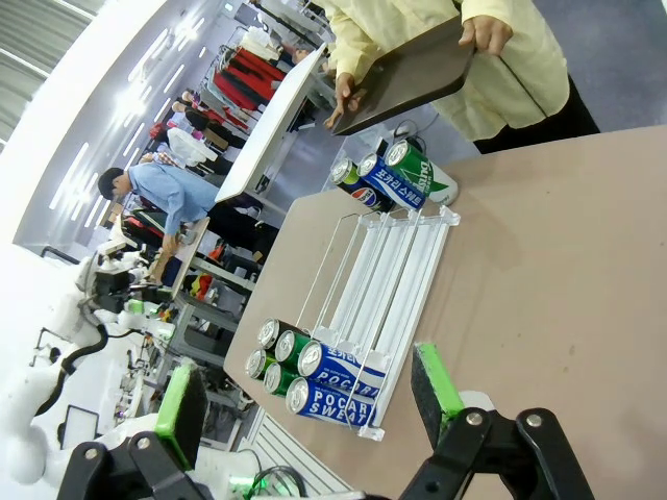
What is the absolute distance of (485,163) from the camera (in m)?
0.60

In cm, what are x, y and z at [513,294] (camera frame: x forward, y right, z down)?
(45.9, 23.5, 4.6)

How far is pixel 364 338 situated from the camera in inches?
25.55

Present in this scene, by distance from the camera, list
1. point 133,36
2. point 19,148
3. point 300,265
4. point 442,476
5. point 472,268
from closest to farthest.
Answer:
point 442,476, point 472,268, point 300,265, point 19,148, point 133,36

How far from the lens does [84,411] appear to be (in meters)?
1.04

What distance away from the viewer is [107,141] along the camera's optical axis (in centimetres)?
367.7

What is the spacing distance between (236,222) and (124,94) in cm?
254.5

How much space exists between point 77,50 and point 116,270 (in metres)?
4.05

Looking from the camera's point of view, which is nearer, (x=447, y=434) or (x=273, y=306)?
(x=447, y=434)

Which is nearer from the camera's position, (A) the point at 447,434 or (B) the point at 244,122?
(A) the point at 447,434

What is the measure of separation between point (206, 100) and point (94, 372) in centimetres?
317.4

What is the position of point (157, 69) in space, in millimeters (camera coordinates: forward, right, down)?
(3779, -2081, -2244)

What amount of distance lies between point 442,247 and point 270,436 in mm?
756

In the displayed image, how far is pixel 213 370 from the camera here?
9.155 ft

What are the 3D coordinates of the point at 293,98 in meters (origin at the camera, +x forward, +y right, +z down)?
(2.082, -0.236, -0.937)

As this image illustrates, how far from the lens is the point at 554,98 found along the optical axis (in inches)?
24.95

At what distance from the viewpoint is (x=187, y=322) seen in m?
2.48

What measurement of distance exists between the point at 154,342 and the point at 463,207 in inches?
95.62

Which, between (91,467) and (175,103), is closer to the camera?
(91,467)

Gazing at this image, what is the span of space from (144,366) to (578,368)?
113.53 inches

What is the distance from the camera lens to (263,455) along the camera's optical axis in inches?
38.72

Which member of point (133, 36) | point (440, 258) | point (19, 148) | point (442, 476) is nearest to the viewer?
point (442, 476)

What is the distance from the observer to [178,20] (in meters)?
3.72
